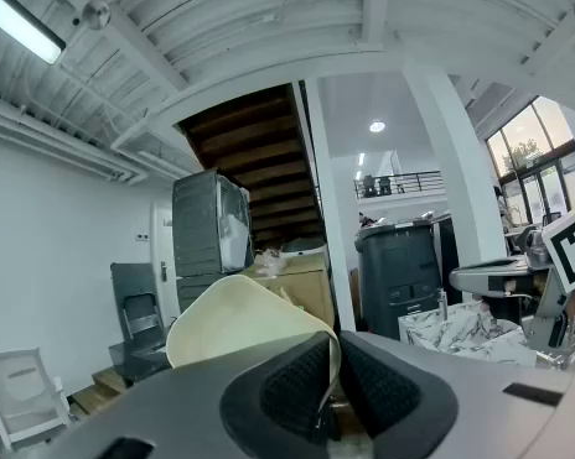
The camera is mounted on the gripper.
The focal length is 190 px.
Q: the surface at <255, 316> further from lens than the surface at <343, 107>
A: no
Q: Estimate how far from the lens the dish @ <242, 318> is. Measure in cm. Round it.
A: approximately 13 cm
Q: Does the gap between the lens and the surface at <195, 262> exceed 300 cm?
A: no
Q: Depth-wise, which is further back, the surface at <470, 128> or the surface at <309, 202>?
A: the surface at <309, 202>
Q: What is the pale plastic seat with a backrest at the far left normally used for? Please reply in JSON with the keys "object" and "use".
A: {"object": "chair", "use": "sitting on"}
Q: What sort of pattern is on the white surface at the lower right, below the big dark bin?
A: It has a marble-like pattern of grey veins on white.
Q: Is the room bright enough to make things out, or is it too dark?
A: The room is bright enough to make things out clearly.
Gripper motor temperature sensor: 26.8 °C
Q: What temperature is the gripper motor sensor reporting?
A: The gripper motor sensor is reporting 26.8 °C.
